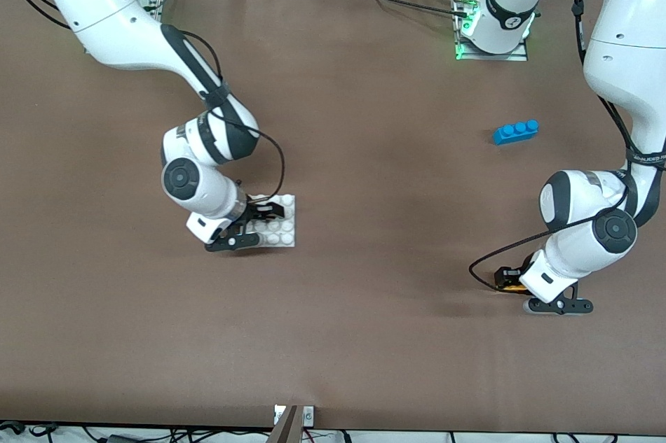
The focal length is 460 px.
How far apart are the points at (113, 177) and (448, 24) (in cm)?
100.1
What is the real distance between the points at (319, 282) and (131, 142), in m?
0.599
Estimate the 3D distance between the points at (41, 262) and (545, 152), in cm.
126.4
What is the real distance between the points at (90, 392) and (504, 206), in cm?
103.7
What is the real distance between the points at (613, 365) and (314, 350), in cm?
65.3
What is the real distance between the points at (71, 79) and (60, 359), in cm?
72.8
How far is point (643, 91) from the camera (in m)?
0.659
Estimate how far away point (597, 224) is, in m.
0.693
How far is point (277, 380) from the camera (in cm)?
99.1
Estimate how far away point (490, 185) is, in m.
1.133
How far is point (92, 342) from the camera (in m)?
1.014
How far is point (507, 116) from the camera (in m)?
1.188
